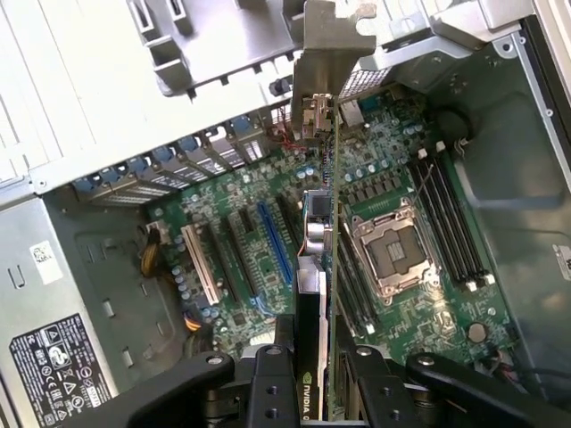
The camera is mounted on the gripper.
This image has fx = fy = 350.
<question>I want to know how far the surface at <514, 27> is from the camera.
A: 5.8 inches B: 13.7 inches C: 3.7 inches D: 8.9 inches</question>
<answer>D</answer>
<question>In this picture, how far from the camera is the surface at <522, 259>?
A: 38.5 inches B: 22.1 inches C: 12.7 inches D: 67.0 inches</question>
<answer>C</answer>
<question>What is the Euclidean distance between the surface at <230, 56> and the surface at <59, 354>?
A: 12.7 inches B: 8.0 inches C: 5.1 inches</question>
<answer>A</answer>
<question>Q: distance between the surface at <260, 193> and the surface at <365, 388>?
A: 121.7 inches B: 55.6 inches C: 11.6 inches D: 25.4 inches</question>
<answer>C</answer>
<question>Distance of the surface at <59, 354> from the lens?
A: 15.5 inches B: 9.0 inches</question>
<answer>B</answer>
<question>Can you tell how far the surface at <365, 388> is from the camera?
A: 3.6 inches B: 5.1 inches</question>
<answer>A</answer>
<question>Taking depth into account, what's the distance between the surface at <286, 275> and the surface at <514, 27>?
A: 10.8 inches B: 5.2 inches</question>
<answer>A</answer>
